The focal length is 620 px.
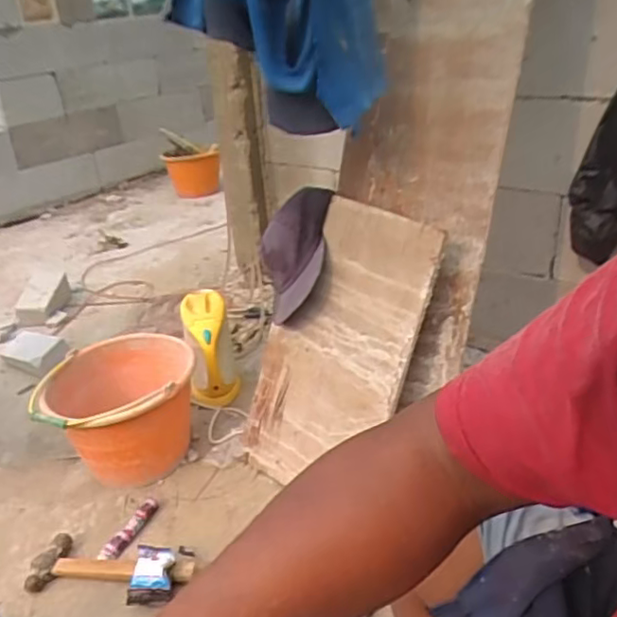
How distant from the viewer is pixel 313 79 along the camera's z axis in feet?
3.031

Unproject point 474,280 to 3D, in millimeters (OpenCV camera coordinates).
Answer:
(283, -48, 1048)

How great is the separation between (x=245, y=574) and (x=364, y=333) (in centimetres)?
79.1

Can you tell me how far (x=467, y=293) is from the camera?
105.3 centimetres

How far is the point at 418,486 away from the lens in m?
0.352

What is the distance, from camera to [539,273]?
144.4 cm

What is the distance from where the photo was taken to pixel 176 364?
1388mm

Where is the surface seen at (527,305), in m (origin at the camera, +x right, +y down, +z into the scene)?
(0.568, -0.009, 1.596)

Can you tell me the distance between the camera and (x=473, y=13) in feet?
3.213

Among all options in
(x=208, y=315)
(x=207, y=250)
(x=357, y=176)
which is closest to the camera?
(x=357, y=176)

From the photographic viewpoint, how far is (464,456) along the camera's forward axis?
34.7 centimetres

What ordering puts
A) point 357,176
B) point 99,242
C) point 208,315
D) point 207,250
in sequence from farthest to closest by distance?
point 99,242 → point 207,250 → point 208,315 → point 357,176

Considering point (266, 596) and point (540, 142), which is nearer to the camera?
point (266, 596)

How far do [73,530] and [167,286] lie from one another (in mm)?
1090

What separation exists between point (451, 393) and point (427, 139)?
774 mm

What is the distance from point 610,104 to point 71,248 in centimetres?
226.7

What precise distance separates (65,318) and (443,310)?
57.01 inches

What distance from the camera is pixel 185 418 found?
127.5cm

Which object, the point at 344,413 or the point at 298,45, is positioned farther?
the point at 344,413

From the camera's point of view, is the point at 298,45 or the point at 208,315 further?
the point at 208,315

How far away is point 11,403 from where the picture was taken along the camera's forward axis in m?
1.622

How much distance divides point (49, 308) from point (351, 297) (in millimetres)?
1291

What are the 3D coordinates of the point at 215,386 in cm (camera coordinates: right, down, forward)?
(-22.3, 18.7, 147.2)
